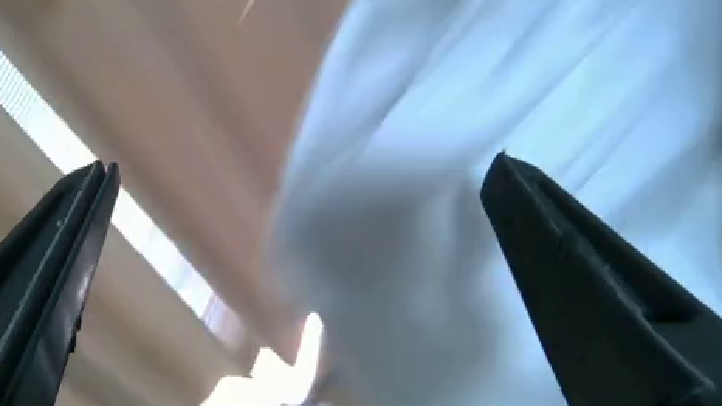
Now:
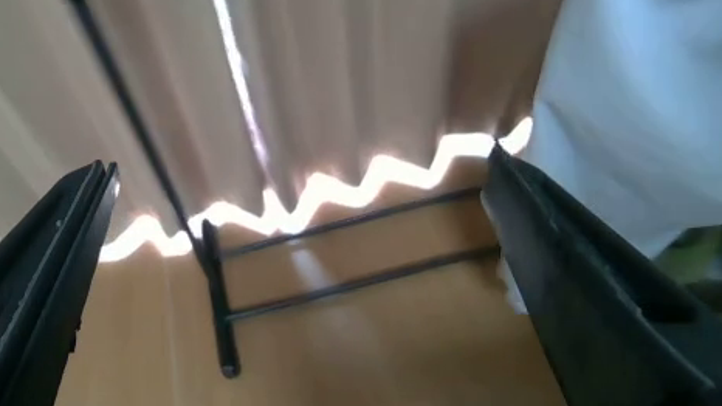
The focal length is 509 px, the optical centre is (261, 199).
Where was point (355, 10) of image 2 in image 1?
[261, 170]
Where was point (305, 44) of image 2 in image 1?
[227, 217]
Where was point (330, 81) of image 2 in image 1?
[268, 239]
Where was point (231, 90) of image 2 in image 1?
[173, 285]
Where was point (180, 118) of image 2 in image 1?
[136, 326]
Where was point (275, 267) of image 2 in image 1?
out of view
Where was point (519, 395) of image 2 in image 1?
out of view
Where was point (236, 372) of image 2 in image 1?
out of view
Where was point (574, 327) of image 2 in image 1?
on the gripper
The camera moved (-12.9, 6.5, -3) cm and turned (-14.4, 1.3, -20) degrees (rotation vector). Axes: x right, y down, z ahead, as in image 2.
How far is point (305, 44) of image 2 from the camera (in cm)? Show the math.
In image 1: (227, 217)
Lens distortion: small
Corrected for the turn = (227, 217) rotated by (14.4, -1.3, 20) degrees = (233, 75)
Parallax in x = 233 - 305 = -72 px
Pixels from centre = 233 - 261 = -28 px
Depth = (focal length × move right - pixels from centre × move ahead) / parallax = (509 × (-12.9) - (-28) × (-3)) / (-72) = (-6566.1 - 84) / (-72) = -6650.1 / (-72) = 92.4 cm
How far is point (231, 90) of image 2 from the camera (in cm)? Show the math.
In image 1: (173, 285)
Lens distortion: small
Corrected for the turn = (173, 285) rotated by (14.4, -1.3, 20) degrees = (160, 121)
Parallax in x = 160 - 231 = -71 px
Pixels from centre = 160 - 261 = -101 px
Depth = (focal length × move right - pixels from centre × move ahead) / parallax = (509 × (-12.9) - (-101) × (-3)) / (-71) = (-6566.1 - 303) / (-71) = -6869.1 / (-71) = 96.7 cm
